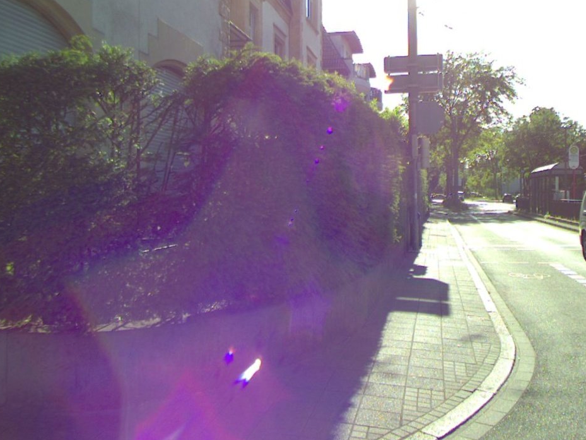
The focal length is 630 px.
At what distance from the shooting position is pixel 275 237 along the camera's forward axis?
205 inches

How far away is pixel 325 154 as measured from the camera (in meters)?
5.61

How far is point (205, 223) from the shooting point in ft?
15.1

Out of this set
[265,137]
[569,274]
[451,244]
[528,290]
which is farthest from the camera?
[451,244]

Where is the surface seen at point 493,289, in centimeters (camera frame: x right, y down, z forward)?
(331, 109, 1036)

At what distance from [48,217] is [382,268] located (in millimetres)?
5868

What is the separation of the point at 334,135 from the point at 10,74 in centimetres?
306

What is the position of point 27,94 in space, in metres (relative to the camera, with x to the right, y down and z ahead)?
(-1.77, -0.81, 4.17)

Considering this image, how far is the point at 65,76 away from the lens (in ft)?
13.8

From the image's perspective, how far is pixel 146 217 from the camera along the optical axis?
14.2 ft

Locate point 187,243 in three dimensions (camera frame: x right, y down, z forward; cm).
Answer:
(-79, 17, 469)

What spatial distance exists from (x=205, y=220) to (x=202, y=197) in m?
0.16

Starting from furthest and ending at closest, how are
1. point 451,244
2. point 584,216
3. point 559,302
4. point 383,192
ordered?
point 451,244 > point 584,216 > point 559,302 > point 383,192

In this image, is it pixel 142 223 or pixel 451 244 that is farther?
pixel 451 244

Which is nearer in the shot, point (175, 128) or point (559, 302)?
point (175, 128)

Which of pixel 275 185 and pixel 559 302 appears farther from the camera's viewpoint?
pixel 559 302

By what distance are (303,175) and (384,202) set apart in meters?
2.85

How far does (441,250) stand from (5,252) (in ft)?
46.1

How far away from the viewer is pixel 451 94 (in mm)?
65373

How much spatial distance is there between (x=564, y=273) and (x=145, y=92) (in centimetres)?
1016

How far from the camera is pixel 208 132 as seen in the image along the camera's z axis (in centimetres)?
474

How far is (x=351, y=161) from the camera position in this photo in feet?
20.4

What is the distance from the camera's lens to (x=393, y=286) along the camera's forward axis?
9.93m
